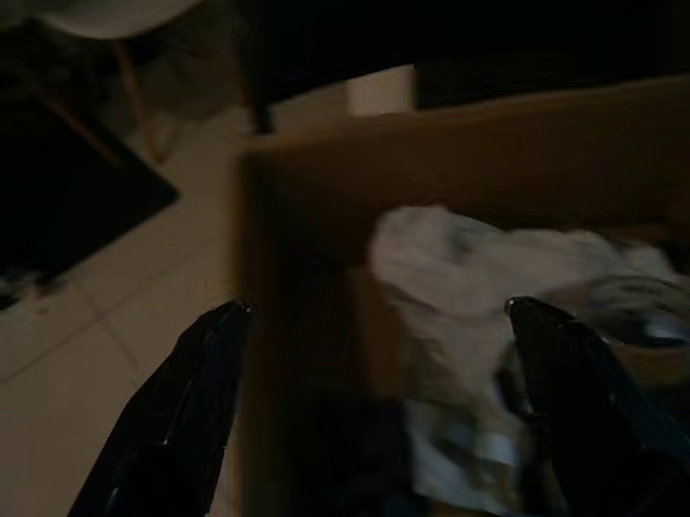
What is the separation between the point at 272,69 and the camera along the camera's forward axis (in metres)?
0.42

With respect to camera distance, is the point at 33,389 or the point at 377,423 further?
the point at 33,389

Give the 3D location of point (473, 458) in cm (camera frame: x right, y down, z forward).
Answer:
(9.9, 16.3, 35.3)

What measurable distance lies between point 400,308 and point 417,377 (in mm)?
63

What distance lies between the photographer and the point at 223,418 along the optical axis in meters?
0.09

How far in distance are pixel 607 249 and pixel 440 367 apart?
170mm

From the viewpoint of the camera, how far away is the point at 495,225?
1.543 feet

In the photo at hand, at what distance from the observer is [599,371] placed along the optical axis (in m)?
0.08

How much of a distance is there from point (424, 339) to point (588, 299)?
13.3cm

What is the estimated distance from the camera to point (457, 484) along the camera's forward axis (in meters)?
0.34

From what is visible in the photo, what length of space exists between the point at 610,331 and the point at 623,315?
0.02 metres

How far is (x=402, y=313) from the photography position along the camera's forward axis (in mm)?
392

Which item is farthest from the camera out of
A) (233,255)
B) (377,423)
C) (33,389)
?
(33,389)

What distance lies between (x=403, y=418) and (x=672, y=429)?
1.073 feet

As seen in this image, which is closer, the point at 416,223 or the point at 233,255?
the point at 233,255

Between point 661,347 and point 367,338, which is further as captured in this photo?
point 367,338

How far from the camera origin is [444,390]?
37.8cm

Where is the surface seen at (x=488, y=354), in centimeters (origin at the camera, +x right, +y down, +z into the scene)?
(10.9, 7.8, 34.6)

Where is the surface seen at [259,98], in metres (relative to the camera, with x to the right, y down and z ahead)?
(-0.089, -0.155, 0.438)

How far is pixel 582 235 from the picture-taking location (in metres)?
0.38

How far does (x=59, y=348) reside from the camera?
0.92 meters

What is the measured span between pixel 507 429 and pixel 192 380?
32.4 centimetres

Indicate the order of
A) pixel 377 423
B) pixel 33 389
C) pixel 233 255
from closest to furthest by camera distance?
pixel 233 255 < pixel 377 423 < pixel 33 389
